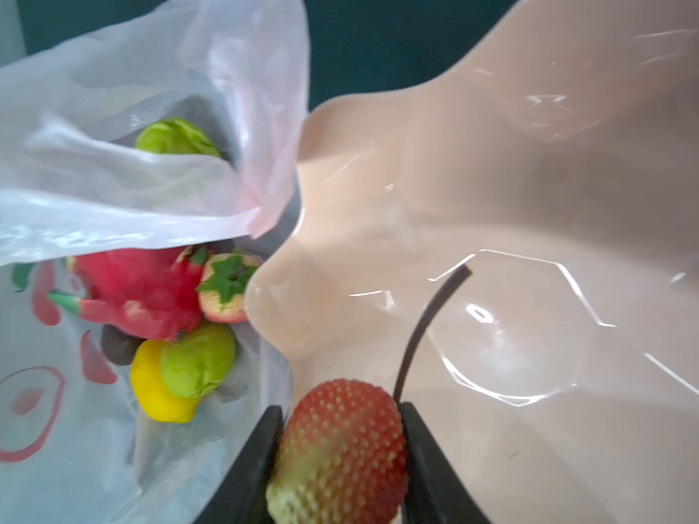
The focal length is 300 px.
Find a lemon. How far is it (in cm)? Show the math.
Location: (166, 408)
Edge pixels: (138, 347), (182, 422)
Span in pixels = √((182 - 138)² + (422 - 347)²) = 87 px
Real span ≈ 8.1 cm
Depth = focal length · real span / span in pixels = 300 · 8.1 / 87 = 27.9 cm
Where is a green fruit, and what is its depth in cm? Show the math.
Location: (198, 359)
Edge pixels: (185, 335), (216, 387)
Span in pixels = √((216 - 185)² + (387 - 335)²) = 61 px
Real span ≈ 5.4 cm
Depth = focal length · real span / span in pixels = 300 · 5.4 / 61 = 26.6 cm
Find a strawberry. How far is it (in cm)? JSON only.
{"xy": [340, 479], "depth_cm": 6.3}
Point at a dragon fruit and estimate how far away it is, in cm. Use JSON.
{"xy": [140, 284], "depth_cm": 20.6}
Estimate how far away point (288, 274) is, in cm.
16.4
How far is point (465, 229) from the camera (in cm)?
14.9
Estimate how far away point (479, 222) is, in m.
0.145
